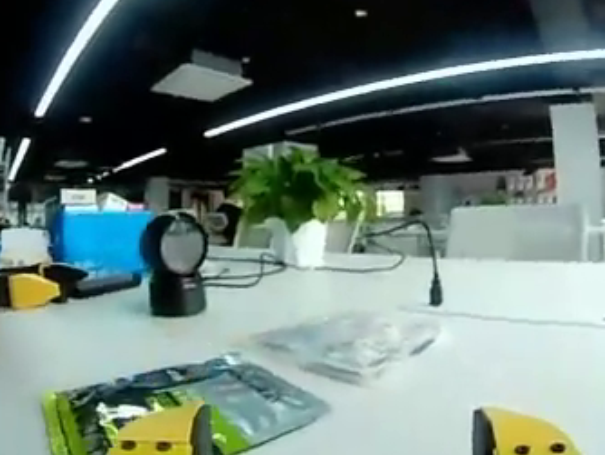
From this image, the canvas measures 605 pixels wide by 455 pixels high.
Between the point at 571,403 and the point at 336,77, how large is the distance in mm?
4475

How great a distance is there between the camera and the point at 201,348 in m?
0.354

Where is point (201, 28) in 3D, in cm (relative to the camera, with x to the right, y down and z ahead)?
(-102.2, -188.9, 325.3)

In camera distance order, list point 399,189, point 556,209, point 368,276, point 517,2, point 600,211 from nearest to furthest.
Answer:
point 368,276, point 556,209, point 517,2, point 600,211, point 399,189

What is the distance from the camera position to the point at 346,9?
2.952 metres

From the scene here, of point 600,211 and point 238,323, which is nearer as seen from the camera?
point 238,323

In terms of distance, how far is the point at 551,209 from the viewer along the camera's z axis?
3.027 ft

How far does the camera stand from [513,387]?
22.7 cm

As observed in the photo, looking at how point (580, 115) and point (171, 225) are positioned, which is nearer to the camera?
point (171, 225)

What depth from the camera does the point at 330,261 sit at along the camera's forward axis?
1.027m

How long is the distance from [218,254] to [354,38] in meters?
2.959

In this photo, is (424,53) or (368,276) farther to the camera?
(424,53)

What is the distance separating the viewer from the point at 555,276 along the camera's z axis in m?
0.617

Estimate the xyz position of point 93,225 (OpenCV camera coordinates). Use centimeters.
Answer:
(-43.0, -0.4, 70.2)

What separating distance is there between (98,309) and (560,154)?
17.883ft

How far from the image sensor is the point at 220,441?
0.186 meters

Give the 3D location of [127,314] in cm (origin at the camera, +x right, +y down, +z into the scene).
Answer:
(-24.4, 11.7, 48.3)

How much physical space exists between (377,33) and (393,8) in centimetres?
43.8

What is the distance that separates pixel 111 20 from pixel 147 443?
12.985ft

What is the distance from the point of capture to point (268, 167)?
941 mm

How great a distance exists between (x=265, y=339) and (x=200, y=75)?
13.610ft

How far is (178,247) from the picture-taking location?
484 mm

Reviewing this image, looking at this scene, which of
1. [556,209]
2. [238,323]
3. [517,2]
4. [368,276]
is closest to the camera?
[238,323]
